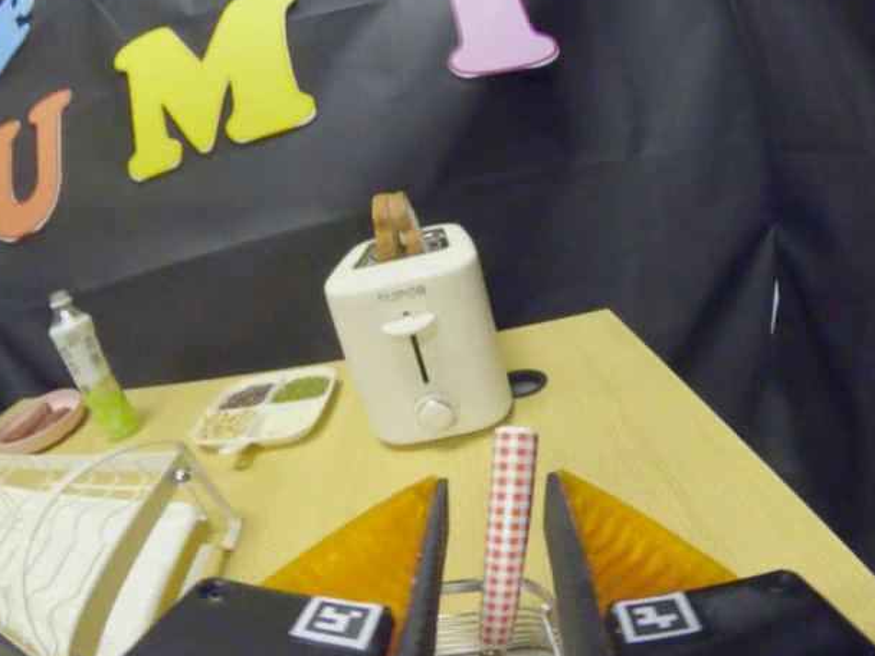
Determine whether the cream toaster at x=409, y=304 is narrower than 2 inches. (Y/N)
N
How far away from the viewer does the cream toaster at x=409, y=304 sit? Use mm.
316 millimetres
